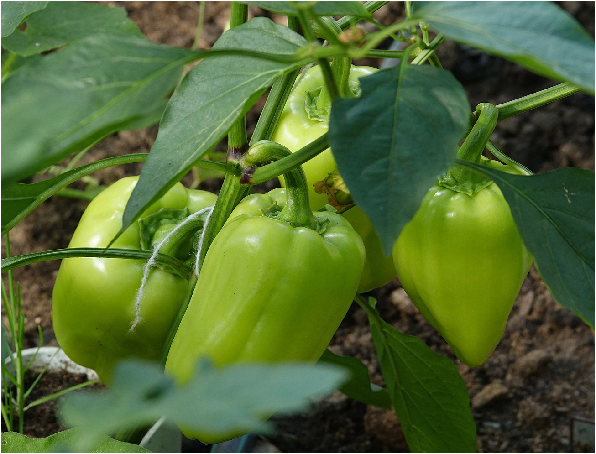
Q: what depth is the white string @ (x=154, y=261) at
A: 38.6 centimetres
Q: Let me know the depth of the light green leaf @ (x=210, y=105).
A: 30.1 centimetres
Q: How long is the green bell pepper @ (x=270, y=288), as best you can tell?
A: 10.6 centimetres
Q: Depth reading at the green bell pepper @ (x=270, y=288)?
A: 33.1 centimetres
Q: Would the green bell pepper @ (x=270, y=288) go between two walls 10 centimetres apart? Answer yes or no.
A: Yes
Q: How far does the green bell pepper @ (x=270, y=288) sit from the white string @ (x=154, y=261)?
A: 7.9 centimetres
